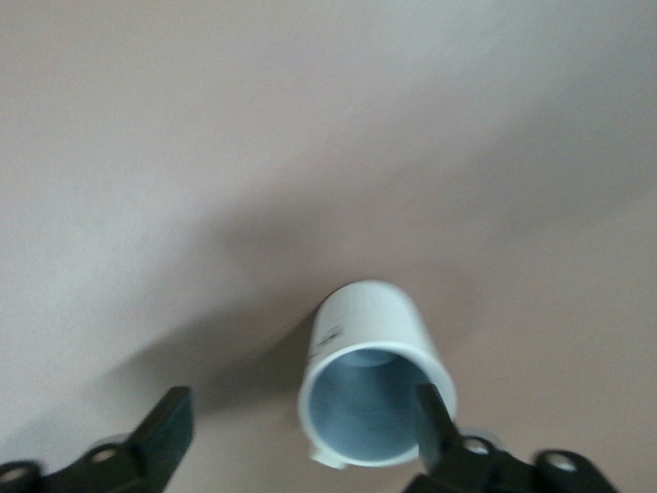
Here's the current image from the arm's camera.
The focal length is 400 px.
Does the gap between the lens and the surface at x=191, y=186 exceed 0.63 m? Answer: nope
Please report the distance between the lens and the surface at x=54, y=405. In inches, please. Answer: It's about 13.0 in away.
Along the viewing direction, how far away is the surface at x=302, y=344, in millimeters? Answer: About 305 mm from the camera.
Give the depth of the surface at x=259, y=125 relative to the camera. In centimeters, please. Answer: Estimated at 26.1 cm.
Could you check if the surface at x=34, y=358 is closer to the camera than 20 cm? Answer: nope
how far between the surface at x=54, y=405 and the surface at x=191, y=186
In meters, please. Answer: Just about 0.228 m.
